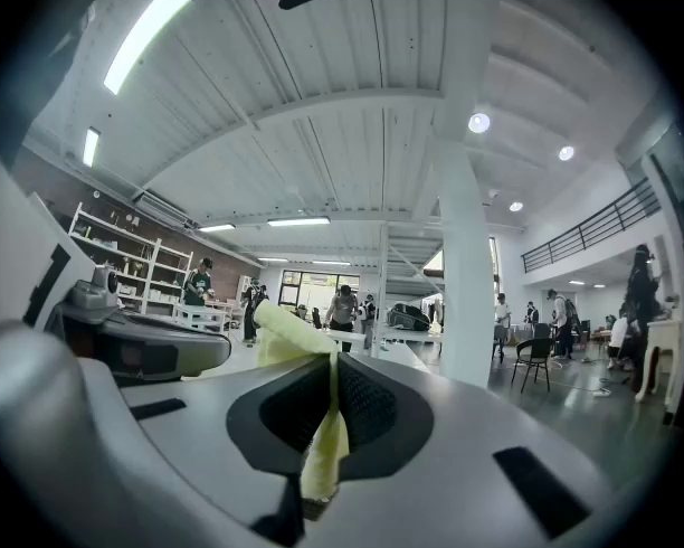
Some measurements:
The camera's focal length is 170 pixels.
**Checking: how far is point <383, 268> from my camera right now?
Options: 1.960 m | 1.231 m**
1.231 m

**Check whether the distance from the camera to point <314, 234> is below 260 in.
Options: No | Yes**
Yes

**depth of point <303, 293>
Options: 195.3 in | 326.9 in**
195.3 in

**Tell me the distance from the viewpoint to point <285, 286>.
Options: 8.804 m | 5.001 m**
5.001 m

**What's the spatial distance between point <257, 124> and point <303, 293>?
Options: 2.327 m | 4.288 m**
4.288 m

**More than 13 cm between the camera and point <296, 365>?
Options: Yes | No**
No

